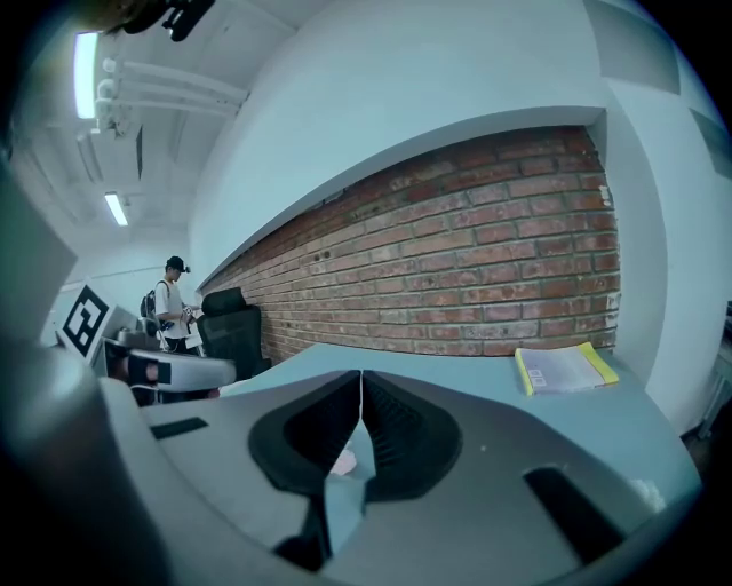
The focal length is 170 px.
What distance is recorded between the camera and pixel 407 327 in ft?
2.011

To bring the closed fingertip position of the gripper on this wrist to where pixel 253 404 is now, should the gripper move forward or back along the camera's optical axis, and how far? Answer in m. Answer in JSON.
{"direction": "back", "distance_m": 0.054}

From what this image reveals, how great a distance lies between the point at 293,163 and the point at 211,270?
1.893 meters

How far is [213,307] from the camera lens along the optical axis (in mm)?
1000

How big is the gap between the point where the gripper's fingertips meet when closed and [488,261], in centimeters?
51.3

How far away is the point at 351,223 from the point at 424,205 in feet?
0.964

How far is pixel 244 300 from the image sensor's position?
1093 mm

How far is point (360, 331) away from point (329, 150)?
714 millimetres

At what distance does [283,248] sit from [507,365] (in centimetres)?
115.1

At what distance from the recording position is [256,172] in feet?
2.593

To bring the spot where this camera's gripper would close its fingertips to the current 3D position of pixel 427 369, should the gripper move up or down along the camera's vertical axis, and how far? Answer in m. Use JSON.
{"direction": "down", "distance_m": 0.207}

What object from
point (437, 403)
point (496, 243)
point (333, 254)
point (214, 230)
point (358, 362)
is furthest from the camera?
point (214, 230)

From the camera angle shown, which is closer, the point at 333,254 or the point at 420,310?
the point at 420,310

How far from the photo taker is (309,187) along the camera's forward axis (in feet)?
1.912

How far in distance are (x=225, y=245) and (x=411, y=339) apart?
1.569 m

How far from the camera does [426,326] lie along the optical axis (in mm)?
575

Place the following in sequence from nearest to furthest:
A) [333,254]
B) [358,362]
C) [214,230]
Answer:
[358,362], [333,254], [214,230]

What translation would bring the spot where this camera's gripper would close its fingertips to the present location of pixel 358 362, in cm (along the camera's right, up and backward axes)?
(-1.4, -23.3, -52.2)

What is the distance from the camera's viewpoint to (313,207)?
76.7 centimetres

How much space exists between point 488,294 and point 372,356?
47.1 centimetres

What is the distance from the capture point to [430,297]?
551mm

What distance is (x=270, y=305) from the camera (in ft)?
3.784

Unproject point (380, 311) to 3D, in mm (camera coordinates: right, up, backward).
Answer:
(63, -96, -665)

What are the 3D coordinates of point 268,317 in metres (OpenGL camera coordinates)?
(-0.728, -0.230, -1.205)

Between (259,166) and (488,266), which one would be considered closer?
(488,266)

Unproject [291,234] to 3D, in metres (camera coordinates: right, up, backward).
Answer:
(-0.404, 0.294, -0.893)

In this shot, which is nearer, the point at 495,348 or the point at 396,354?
the point at 495,348
